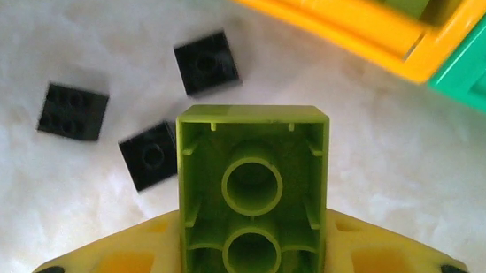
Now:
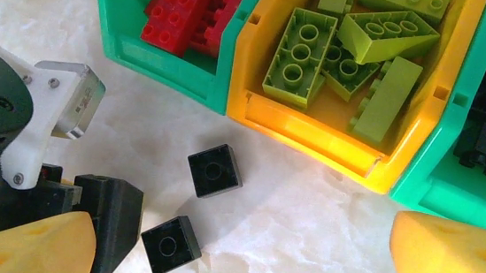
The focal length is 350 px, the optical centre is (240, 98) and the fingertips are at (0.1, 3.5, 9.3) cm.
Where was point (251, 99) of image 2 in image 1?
out of view
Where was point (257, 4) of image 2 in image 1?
out of view
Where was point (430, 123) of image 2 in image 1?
out of view
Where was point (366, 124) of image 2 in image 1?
out of view
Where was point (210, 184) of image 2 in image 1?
[202, 79]
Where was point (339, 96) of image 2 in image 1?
out of view
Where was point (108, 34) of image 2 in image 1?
out of view
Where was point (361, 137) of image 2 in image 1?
[400, 9]
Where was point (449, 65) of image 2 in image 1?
out of view
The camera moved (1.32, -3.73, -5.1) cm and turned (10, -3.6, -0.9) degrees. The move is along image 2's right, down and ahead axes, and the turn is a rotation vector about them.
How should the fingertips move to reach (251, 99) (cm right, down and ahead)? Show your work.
Match in image 1: out of view, so can't triangulate
Depth ~ 23.5 cm
Right of the camera = (x - centre x) * depth / focal length = (251 - 240) * 23.5 / 350 = 0.7 cm
Down from the camera = (y - centre y) * depth / focal length = (99 - 98) * 23.5 / 350 = 0.1 cm
From the fingertips = (right, down, depth) - fingertips = (0.7, 0.1, 23.5) - (0.1, 3.5, 9.3) = (0.6, -3.4, 14.2) cm
If I closed now, would that point be between the fingertips? no
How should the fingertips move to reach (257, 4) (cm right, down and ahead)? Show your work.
Match in image 1: out of view, so can't triangulate
Depth ~ 22.1 cm
Right of the camera = (x - centre x) * depth / focal length = (257 - 240) * 22.1 / 350 = 1.1 cm
Down from the camera = (y - centre y) * depth / focal length = (4 - 98) * 22.1 / 350 = -5.9 cm
From the fingertips = (right, down, depth) - fingertips = (1.1, -5.9, 22.1) - (0.1, 3.5, 9.3) = (1.0, -9.4, 12.8) cm
If I closed now, would that point be between the fingertips? no
